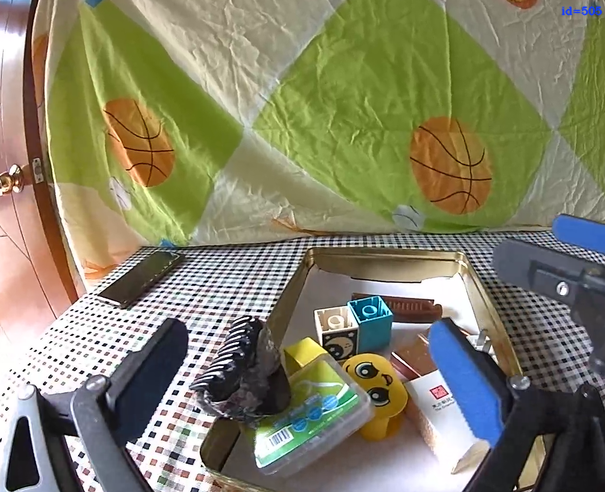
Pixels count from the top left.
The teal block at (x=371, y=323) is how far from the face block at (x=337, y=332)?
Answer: Roughly 3.1 cm
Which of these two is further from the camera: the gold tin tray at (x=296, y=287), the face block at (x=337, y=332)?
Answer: The gold tin tray
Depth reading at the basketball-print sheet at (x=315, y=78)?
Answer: Roughly 36.5 cm
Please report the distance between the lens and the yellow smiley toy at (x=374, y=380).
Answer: Roughly 18.1 cm
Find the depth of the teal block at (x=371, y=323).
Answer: Roughly 23.2 cm
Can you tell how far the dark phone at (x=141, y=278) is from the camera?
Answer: Roughly 39.6 cm
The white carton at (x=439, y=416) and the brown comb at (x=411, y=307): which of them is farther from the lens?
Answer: The brown comb
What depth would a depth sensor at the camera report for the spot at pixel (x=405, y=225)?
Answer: Roughly 47.7 cm
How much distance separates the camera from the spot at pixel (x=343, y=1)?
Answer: Roughly 31.0 cm
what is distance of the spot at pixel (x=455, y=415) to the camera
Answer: Roughly 14.6 cm
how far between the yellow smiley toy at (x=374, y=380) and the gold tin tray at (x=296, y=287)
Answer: Roughly 15.3 cm
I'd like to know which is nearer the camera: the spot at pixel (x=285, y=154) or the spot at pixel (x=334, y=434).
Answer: The spot at pixel (x=334, y=434)
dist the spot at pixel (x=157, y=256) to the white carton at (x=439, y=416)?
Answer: Roughly 47.0 cm
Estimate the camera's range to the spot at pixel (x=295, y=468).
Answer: Roughly 13.3 cm
